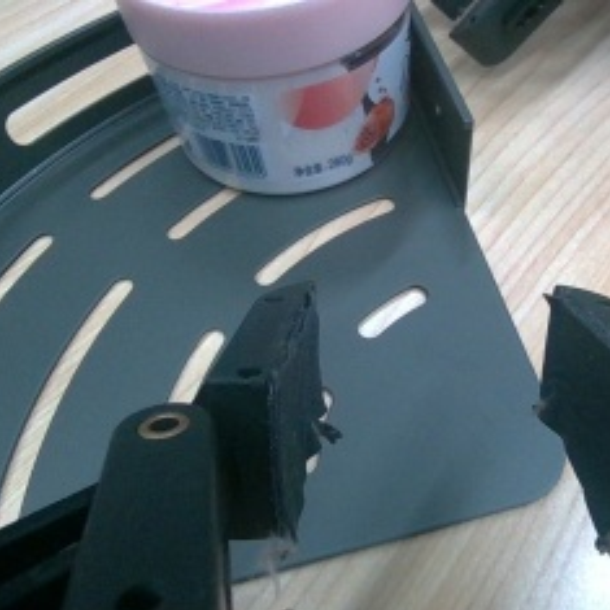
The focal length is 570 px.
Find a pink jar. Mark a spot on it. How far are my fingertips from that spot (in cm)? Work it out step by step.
Where the fingertips would meet: at (429, 349), depth ≈ 11.4 cm
Pink jar: at (279, 71), depth ≈ 16.1 cm
Ahead = object depth − fingertip depth = 16.1 − 11.4 = 4.7 cm
Right of the fingertips ≈ -3.9 cm
Down from the fingertips ≈ -7.6 cm
Straight-line distance = √(ahead² + right² + down²) = √(4.7² + (-3.9)² + (-7.6)²) = 9.7 cm
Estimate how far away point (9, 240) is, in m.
0.20
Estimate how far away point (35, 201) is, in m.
0.21
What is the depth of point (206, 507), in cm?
5.7
